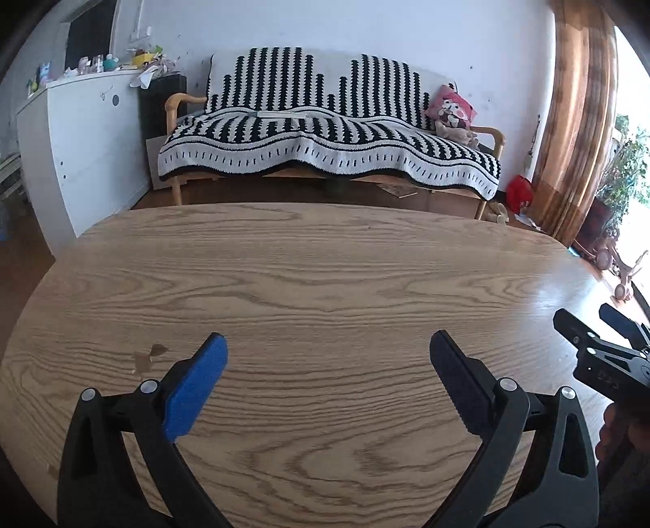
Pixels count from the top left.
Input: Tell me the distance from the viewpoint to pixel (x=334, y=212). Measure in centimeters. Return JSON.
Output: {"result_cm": 40.7}
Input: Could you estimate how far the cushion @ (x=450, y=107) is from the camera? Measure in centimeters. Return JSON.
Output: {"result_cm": 118.6}
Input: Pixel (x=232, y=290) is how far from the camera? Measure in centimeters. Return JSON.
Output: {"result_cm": 25.4}
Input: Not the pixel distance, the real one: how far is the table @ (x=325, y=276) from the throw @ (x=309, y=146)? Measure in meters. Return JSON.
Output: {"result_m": 0.780}
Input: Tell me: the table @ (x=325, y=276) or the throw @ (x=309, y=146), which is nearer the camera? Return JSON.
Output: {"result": "table"}
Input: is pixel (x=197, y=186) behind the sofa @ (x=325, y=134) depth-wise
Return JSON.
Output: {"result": true}
